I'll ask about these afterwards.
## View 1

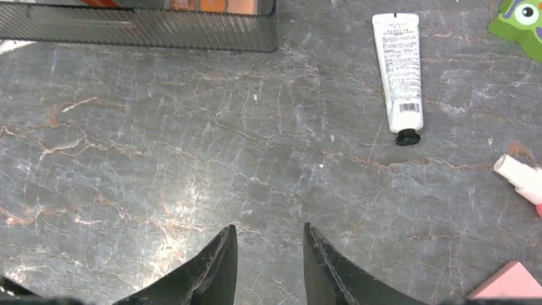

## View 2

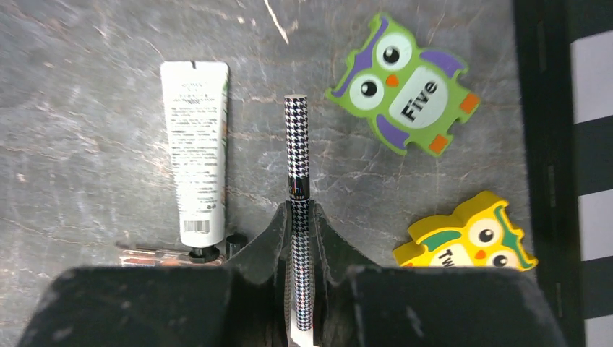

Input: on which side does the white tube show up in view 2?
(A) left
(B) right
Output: A
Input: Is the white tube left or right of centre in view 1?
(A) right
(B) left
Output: A
